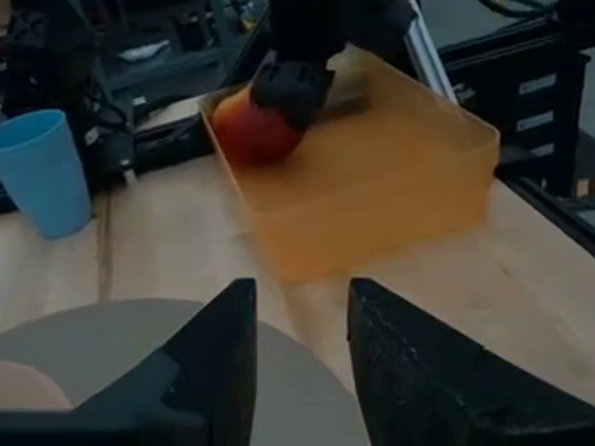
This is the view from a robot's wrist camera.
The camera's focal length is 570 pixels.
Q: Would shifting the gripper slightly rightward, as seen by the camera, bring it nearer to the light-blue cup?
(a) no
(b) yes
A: a
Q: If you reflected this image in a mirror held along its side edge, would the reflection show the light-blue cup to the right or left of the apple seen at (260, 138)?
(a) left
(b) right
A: b
